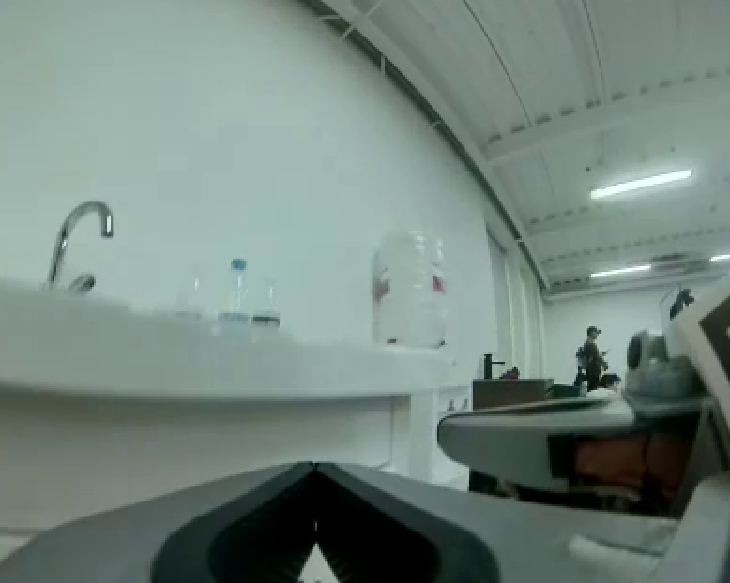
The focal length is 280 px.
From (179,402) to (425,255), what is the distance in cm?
96.3

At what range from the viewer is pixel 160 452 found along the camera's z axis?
140 millimetres

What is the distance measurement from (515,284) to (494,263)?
0.766m

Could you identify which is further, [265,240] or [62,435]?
[265,240]

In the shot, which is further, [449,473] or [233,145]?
[449,473]

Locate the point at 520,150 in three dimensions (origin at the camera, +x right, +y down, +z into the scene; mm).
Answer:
(1392, -1239, 2323)

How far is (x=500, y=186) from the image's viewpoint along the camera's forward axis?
2.809 meters

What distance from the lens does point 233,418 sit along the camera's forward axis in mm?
189

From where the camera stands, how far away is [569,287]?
15.491 ft

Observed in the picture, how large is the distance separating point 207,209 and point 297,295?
0.350m

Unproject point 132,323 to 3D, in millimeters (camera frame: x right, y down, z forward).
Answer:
(-116, 14, 112)

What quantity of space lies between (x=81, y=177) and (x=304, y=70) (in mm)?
1046

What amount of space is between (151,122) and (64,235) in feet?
1.325

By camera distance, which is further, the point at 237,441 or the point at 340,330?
the point at 340,330

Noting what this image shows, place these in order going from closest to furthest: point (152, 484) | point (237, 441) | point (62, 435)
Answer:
1. point (62, 435)
2. point (152, 484)
3. point (237, 441)

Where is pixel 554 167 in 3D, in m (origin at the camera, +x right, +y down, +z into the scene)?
(2.006, -1.306, 2.712)

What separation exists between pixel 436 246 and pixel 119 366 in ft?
3.524

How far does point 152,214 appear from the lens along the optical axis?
0.531 metres

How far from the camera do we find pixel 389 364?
0.901 ft

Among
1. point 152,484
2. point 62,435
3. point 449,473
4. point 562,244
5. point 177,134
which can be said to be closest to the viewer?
point 62,435

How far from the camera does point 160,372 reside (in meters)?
0.119

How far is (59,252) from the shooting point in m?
0.323

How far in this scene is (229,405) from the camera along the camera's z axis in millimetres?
189
